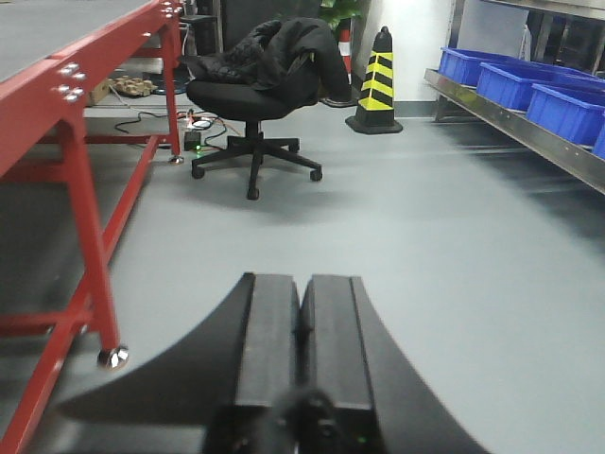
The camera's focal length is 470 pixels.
Operator: How far does the camera sit from the steel shelf at pixel [514, 133] in m?
Robot: approximately 2.19 meters
Operator: how much deeper in the frame is the spot at pixel [194, 120] than the spot at pixel [228, 106]
In m, please.
Robot: approximately 0.91 meters
Operator: Determine whether the spot at pixel [334, 276] is located at a distance greater than 0.08 meters from the camera.
Robot: yep
Operator: Give me the depth of the spot at pixel [262, 330]. In m, please.
Robot: approximately 0.10 meters
Operator: Which object, the spot at pixel [290, 415] or the spot at pixel [108, 357], has more distance to the camera?
Robot: the spot at pixel [108, 357]
Operator: Measure how far the steel shelf at pixel [514, 133] and the spot at pixel [262, 330] are from each other. In m, please.
Robot: approximately 2.37 meters
